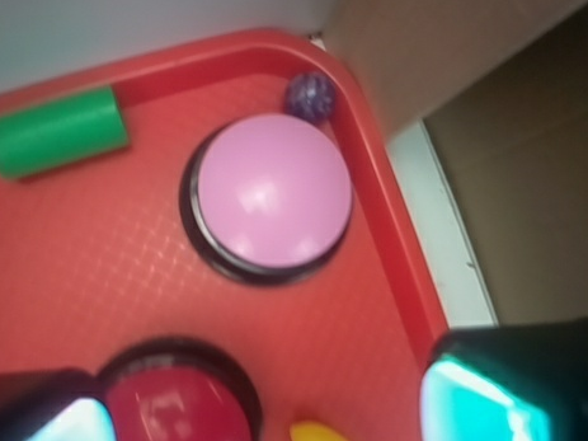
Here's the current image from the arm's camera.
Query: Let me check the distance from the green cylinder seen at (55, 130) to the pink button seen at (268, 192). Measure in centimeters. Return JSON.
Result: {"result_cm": 10.0}
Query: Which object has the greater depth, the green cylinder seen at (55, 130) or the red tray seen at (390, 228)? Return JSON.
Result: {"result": "red tray"}
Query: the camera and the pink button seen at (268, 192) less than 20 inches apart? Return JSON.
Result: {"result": true}
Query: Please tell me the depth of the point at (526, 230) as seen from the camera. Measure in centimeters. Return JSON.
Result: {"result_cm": 21.2}
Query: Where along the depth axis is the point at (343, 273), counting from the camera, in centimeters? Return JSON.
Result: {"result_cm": 22.6}
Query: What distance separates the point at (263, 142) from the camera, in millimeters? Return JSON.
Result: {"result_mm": 189}
